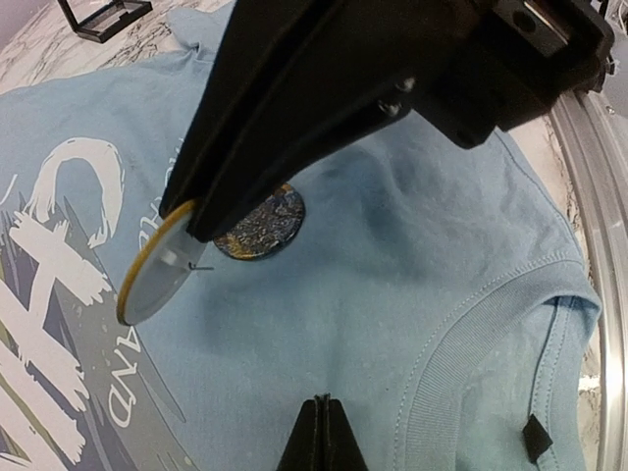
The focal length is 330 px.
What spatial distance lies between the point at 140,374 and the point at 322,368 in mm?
79

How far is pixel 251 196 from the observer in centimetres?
7.8

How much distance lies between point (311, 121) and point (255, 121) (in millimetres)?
12

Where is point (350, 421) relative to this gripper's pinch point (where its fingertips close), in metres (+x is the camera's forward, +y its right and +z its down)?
(0.020, 0.011, 0.015)

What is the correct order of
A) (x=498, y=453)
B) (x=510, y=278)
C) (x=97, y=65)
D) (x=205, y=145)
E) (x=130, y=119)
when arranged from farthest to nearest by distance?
(x=97, y=65), (x=130, y=119), (x=510, y=278), (x=498, y=453), (x=205, y=145)

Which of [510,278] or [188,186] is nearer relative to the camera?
[188,186]

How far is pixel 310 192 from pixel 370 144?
0.137ft

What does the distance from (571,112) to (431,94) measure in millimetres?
202

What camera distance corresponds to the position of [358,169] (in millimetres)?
159

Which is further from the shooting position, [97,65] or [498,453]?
[97,65]

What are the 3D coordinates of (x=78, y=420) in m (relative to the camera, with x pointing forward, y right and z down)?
(0.110, -0.112, 0.083)

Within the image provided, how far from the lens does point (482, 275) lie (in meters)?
0.13

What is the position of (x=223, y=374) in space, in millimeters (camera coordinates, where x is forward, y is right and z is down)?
(122, -39, 53)

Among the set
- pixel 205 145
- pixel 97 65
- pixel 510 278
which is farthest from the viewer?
pixel 97 65

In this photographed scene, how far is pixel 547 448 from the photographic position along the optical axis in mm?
102

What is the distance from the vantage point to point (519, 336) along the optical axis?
0.12m

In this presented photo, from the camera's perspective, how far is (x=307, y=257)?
14.2cm

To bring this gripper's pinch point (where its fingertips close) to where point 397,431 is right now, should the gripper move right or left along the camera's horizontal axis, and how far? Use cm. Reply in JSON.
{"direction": "right", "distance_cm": 2.8}

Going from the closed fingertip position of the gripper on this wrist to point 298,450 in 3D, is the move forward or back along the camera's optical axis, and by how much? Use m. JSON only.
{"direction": "back", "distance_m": 0.028}

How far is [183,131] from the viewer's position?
17.4 cm

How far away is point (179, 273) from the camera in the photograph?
84 mm

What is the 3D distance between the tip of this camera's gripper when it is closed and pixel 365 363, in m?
0.03

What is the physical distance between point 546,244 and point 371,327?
9.8 centimetres

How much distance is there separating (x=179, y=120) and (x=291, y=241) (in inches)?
4.30

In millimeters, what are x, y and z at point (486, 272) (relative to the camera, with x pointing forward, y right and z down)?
(134, 74, 13)

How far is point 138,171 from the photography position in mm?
164
